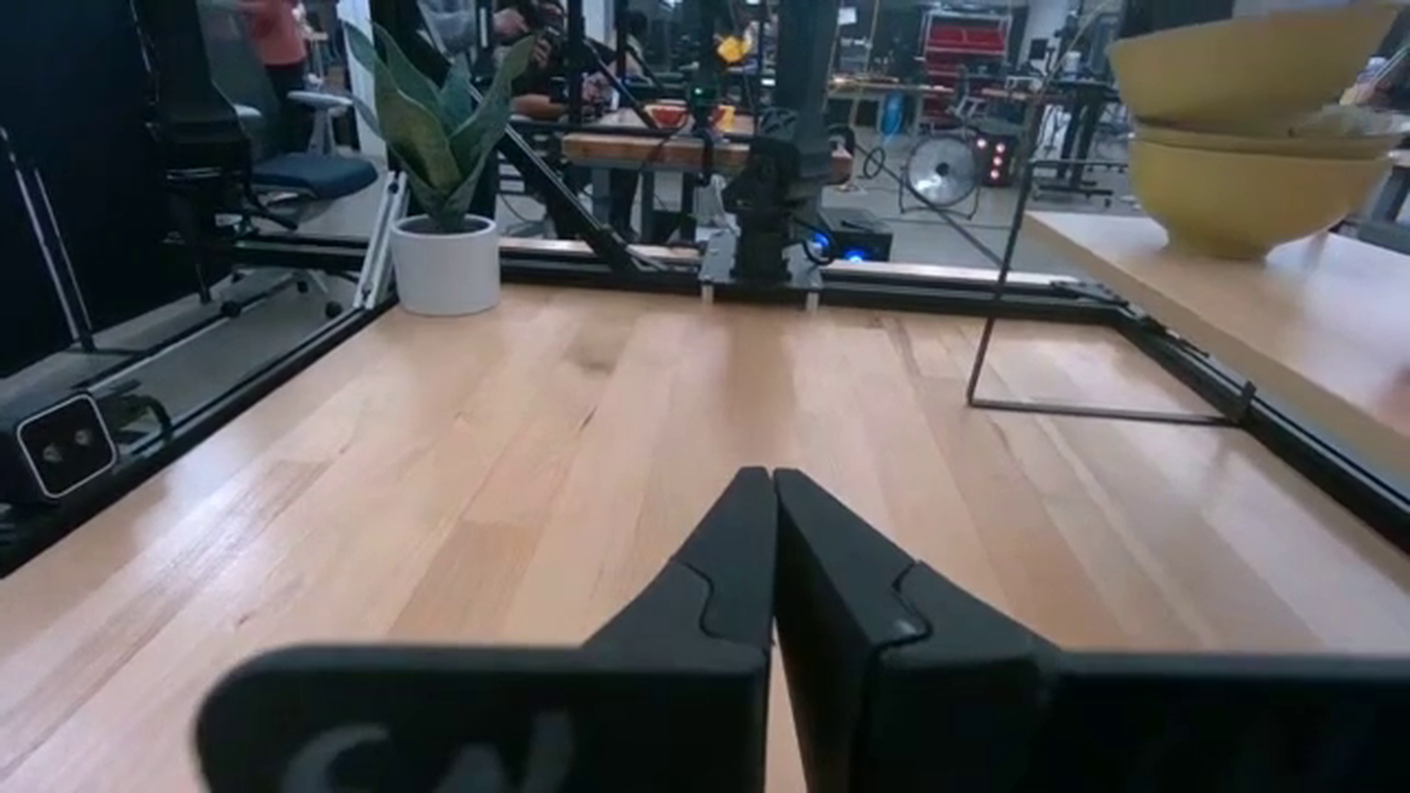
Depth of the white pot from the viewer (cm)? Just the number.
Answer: 64.8
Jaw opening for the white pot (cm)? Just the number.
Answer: 9.3
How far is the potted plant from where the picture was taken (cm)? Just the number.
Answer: 60.5
